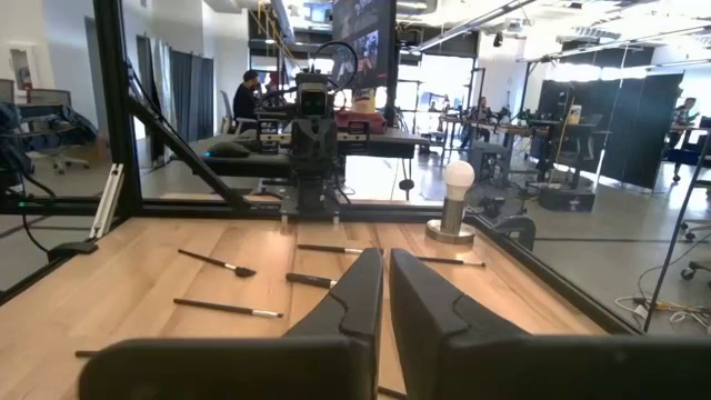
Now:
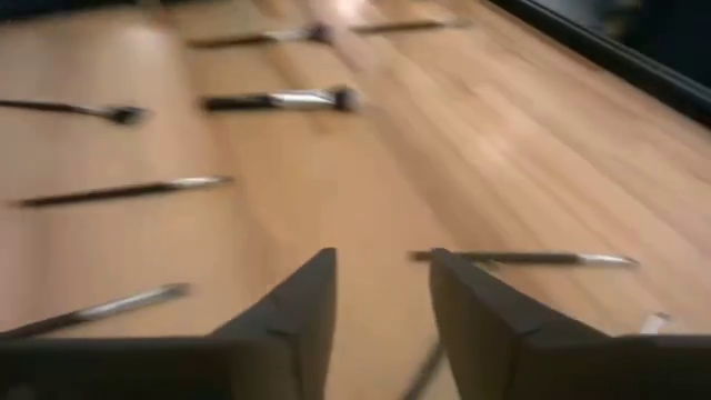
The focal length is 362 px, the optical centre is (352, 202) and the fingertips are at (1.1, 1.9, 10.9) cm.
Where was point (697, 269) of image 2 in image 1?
out of view
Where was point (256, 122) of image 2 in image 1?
[314, 293]
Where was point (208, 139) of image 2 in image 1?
[284, 295]
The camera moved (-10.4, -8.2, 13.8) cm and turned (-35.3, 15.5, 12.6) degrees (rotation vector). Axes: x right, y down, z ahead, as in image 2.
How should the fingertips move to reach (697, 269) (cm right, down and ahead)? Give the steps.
In image 1: out of view, so can't triangulate
Depth ≈ 22.4 cm
Right of the camera ≈ 21.6 cm
Down from the camera ≈ 4.2 cm
Offset = (right, down, depth) - fingertips = (21.6, 4.2, 22.4) - (1.1, 1.9, 10.9) = (20.5, 2.3, 11.5) cm
Is that point where the fingertips would close? no
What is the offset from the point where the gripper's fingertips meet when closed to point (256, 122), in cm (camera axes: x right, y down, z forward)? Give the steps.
In image 1: (314, 293)
Lens distortion: small
Without the rotation = (314, 293) rotated by (35.3, -15.5, -12.6) degrees = (201, 80)
Shift in x = 201 - 256 = -55 px
Pixels from centre = 201 - 352 = -151 px
Depth = (focal length * move right - pixels from centre * move ahead) / shift = (362 * (-10.4) - (-151) * 13.8) / (-55) = (-3764.8 - (-2083.8)) / (-55) = -1681 / (-55) = 30.6 cm
Right of the camera = (x - centre x) * depth / focal length = (256 - 352) * 30.6 / 362 = -8.1 cm
Down from the camera = (y - centre y) * depth / focal length = (122 - 202) * 30.6 / 362 = -6.8 cm
Offset = (right, down, depth) - fingertips = (-8.1, -6.8, 30.6) - (1.1, 1.9, 10.9) = (-9.2, -8.7, 19.7) cm
Is that point where the fingertips would close? no
